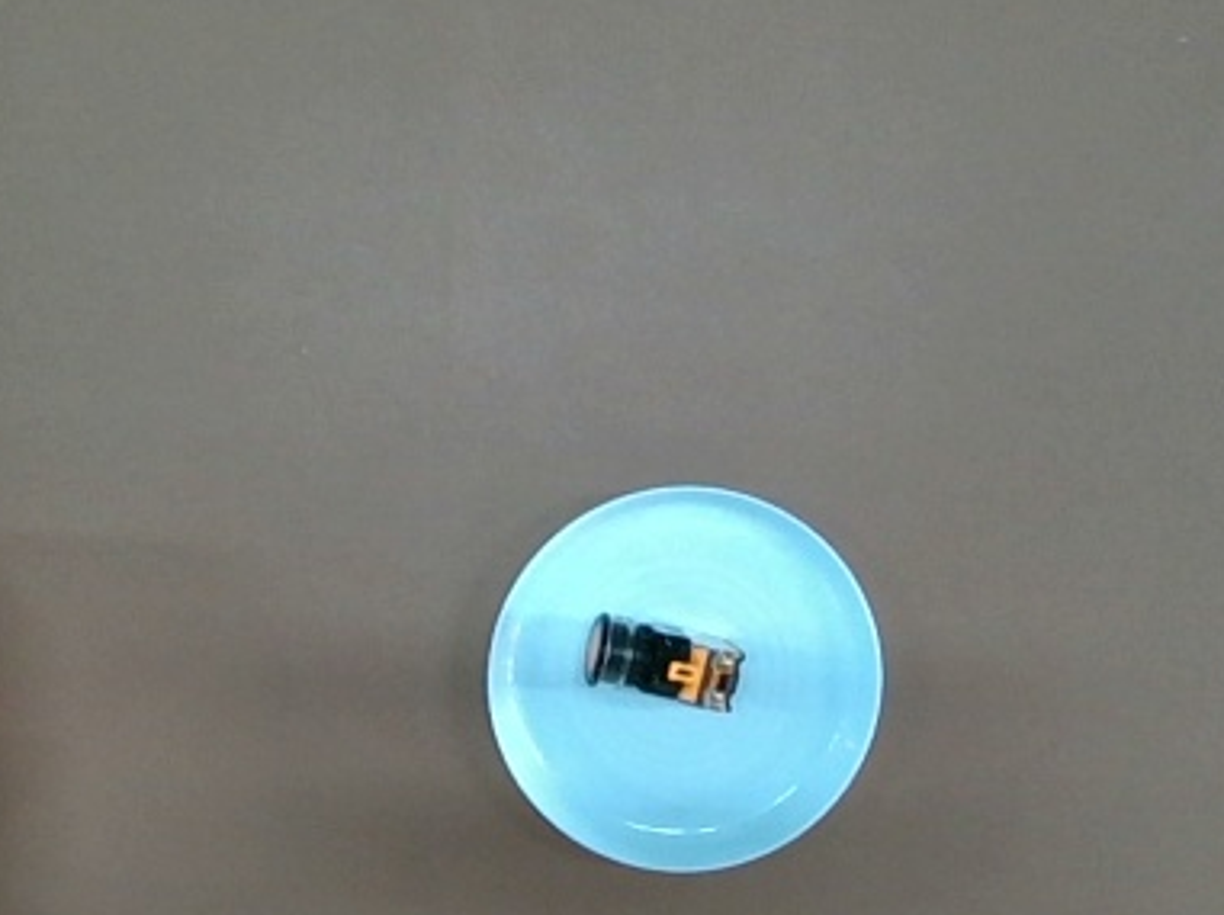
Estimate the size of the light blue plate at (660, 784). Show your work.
Actual size ~ 18.5 cm
Edge pixels: (510, 592), (858, 766)
Apparent size = sqrt((858 - 510)**2 + (766 - 592)**2) = 389 px
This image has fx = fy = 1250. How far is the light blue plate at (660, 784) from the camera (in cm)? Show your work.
Distance from the camera = focal length * actual size / apparent size = 1250 * 18.5 / 389 = 59.4 cm
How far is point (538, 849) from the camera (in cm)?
61.6
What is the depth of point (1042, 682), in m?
0.602
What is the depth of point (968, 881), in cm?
61.6
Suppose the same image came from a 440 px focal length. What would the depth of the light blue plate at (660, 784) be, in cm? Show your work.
Distance from the camera = focal length * actual size / apparent size = 440 * 18.5 / 389 = 20.9 cm
